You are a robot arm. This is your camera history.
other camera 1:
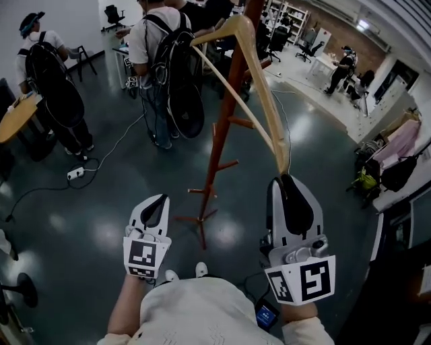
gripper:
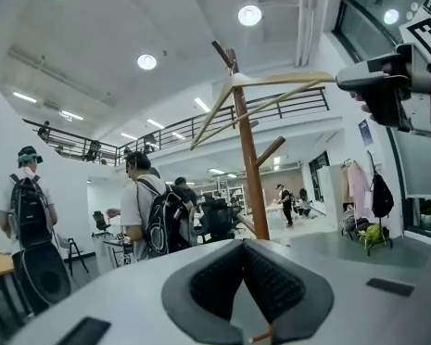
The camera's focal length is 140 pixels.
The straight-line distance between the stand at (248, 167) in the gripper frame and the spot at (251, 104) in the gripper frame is 4.61 m.
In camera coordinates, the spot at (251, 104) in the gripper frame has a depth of 4.22 m.
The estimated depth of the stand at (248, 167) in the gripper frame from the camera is 0.34 m.
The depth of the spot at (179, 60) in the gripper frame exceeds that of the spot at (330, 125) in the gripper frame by 1.70 m.
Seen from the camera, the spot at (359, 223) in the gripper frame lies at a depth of 1.86 m.
